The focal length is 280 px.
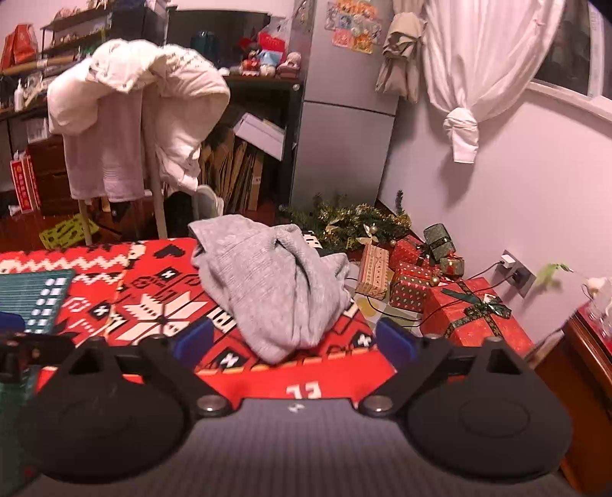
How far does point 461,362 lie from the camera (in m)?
0.07

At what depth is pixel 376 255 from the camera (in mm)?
1186

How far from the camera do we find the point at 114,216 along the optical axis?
128.6 centimetres

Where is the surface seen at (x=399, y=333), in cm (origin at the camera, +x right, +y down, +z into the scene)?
(4.3, 3.4, 10.9)

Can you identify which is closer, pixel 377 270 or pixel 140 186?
pixel 140 186

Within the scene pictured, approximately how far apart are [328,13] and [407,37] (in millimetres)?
373

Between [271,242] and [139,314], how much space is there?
0.517ft

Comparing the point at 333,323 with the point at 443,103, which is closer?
the point at 333,323

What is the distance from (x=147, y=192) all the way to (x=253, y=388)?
0.72 metres

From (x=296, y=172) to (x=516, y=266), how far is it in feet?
3.54

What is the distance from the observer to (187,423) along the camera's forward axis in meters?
0.05

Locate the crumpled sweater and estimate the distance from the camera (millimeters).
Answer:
(275,283), 243 millimeters

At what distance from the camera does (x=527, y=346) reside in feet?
1.85

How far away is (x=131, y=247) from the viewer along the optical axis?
1.149 feet

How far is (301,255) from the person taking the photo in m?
0.27

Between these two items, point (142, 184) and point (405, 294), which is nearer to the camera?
point (142, 184)

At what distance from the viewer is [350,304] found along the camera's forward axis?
0.30 m

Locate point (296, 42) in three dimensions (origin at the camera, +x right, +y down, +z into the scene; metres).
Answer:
(0.008, -1.122, 1.229)
